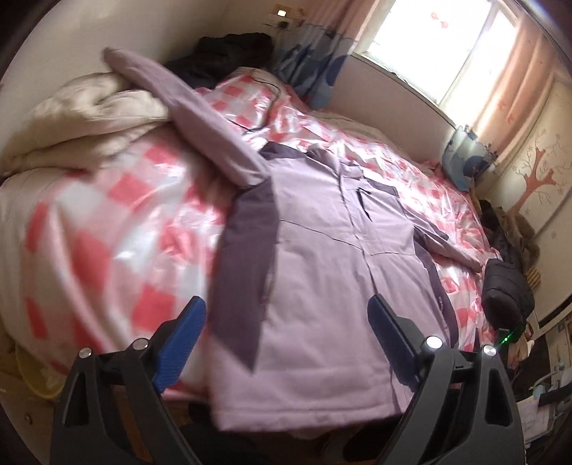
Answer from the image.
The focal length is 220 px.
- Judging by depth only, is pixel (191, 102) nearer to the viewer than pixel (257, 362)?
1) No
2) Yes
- 1)
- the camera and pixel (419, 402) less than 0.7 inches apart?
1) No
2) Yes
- 1)
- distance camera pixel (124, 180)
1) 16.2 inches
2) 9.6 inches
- 2)
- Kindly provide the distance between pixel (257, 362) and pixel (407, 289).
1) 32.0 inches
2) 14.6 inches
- 2)
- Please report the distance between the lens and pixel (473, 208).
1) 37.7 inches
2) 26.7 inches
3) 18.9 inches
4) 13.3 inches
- 1)
